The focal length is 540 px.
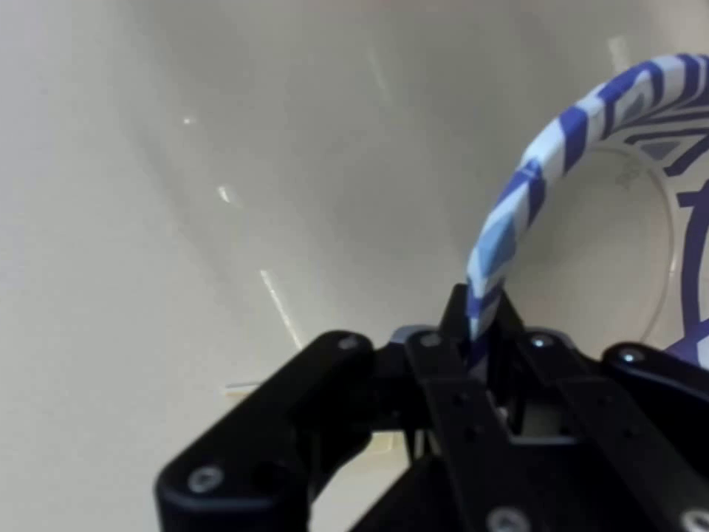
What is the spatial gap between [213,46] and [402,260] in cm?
11.7

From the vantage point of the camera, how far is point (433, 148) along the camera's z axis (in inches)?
9.59

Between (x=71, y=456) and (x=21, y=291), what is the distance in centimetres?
6.7

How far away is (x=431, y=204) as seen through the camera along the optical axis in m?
0.248

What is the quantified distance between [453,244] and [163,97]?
0.140 meters

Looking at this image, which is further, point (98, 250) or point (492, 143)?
point (492, 143)

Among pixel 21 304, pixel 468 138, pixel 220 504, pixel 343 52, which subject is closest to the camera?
pixel 220 504

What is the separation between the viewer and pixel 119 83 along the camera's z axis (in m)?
0.193

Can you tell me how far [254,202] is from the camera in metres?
0.219

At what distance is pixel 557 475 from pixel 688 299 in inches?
5.76

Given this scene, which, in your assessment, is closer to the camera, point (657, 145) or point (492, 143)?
point (657, 145)

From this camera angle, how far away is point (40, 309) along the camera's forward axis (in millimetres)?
199

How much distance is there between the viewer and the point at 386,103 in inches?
9.10

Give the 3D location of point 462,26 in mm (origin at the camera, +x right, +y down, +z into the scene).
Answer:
(48, -105, 237)

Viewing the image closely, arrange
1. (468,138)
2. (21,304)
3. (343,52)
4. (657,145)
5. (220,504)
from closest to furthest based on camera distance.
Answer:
(220,504), (657,145), (21,304), (343,52), (468,138)

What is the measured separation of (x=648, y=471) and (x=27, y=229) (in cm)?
19.8

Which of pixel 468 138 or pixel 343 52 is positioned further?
pixel 468 138

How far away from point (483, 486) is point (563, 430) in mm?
32

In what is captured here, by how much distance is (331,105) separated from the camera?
223 millimetres

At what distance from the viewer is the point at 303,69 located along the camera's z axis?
21.6 centimetres

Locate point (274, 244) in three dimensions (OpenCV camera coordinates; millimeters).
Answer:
(-33, -9, 225)

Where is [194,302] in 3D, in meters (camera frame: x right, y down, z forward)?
(-0.064, 0.015, 0.218)

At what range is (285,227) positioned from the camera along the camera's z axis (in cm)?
22.5
